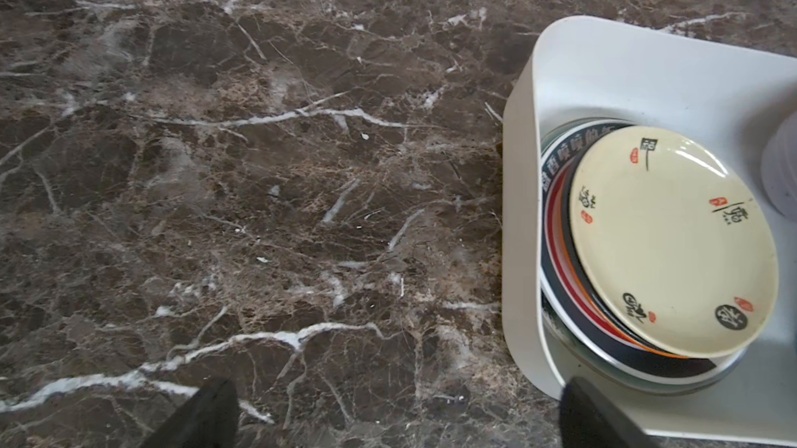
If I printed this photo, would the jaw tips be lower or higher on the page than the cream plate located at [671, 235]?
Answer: lower
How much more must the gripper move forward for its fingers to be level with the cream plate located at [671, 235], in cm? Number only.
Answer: 17.1
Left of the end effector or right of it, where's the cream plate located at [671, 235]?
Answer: right
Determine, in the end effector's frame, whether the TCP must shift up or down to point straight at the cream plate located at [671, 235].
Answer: down
